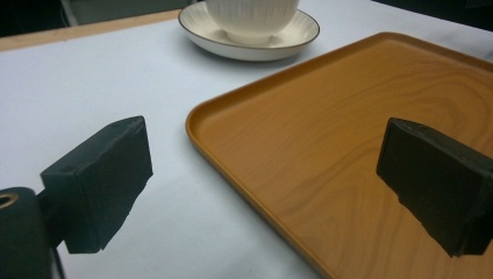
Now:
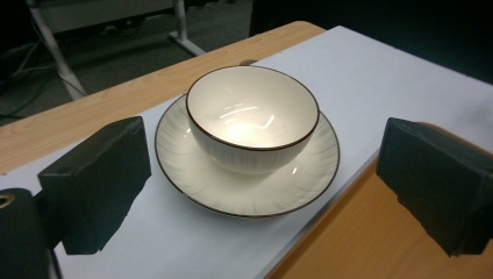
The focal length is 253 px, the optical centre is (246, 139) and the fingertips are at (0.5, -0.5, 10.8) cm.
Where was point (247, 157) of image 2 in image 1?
[246, 5]
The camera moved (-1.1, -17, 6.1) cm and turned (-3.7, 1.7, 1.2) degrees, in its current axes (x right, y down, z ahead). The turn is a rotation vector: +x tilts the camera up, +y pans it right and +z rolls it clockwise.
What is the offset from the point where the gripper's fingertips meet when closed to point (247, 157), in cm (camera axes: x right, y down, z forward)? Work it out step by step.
In image 1: (246, 5)
Lens distortion: small
With the camera's turn undone = (246, 5) rotated by (3.7, -1.7, -1.2) degrees = (235, -17)
Disparity in y = -17 - 157 = -174 px
Pixels from centre = -17 - 139 = -156 px
Depth = (focal length * move down - pixels from centre * move ahead) / disparity = (253 * (-17) - (-156) * 6.1) / (-174) = (-4301 - (-951.6)) / (-174) = -3349.4 / (-174) = 19.2 cm
Right of the camera = (x - centre x) * depth / focal length = (247 - 246) * 19.2 / 253 = 0.1 cm
Down from the camera = (y - centre y) * depth / focal length = (157 - 139) * 19.2 / 253 = 1.4 cm
From the fingertips = (right, down, depth) - fingertips = (0.1, 1.4, 19.2) - (0.5, -0.5, 10.8) = (-0.4, 1.9, 8.4) cm
Would the fingertips close on that exact spot? no
